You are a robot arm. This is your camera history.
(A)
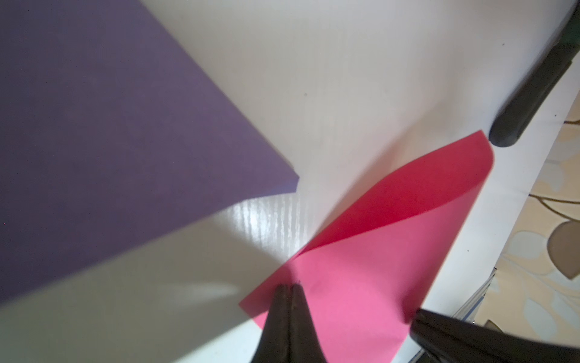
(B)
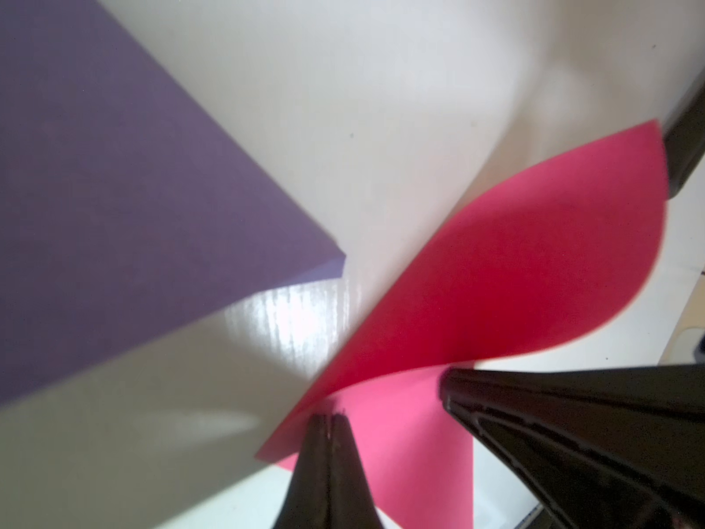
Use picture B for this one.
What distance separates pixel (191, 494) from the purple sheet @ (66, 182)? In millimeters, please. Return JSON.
{"estimate_mm": 80}
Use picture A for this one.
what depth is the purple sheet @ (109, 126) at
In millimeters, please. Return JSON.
{"estimate_mm": 47}
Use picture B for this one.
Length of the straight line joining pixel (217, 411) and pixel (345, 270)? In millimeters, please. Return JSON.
{"estimate_mm": 49}
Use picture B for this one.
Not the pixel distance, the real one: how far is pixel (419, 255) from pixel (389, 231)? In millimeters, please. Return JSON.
{"estimate_mm": 16}
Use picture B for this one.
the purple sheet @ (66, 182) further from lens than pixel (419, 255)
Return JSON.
{"estimate": false}
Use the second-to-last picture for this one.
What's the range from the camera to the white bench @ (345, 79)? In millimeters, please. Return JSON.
{"estimate_mm": 74}
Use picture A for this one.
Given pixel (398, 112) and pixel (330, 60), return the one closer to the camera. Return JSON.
{"estimate": "pixel (330, 60)"}
